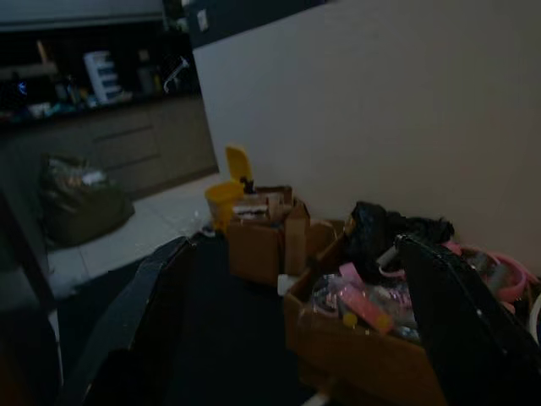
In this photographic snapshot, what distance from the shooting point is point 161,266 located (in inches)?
3.33

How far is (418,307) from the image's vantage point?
0.319ft

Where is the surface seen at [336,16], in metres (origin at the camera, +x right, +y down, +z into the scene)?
(0.187, -0.543, 1.003)

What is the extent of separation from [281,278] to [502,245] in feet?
2.259

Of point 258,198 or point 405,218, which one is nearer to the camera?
point 405,218

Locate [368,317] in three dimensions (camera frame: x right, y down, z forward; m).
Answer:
(0.209, 0.252, 0.747)

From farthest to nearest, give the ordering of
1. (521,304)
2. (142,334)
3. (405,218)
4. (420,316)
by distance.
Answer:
1. (405,218)
2. (521,304)
3. (420,316)
4. (142,334)

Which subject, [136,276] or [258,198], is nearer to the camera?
[136,276]

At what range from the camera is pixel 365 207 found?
40.68 inches

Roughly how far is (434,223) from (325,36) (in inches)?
25.57

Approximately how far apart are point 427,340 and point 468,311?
0.065ft

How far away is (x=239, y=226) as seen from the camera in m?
1.319

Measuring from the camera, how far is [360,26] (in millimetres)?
955

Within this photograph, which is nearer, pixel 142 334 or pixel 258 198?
pixel 142 334

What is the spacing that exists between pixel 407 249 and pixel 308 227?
110.3 centimetres

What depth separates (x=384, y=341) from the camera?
73.8cm

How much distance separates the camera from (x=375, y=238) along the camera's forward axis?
954mm

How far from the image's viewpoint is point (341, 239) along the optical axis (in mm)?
1049

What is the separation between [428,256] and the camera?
0.309 ft

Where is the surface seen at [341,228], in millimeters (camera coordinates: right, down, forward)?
(240, 95, 1217)

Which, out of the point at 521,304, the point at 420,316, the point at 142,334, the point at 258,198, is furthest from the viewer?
the point at 258,198

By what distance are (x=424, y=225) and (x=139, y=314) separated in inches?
39.63
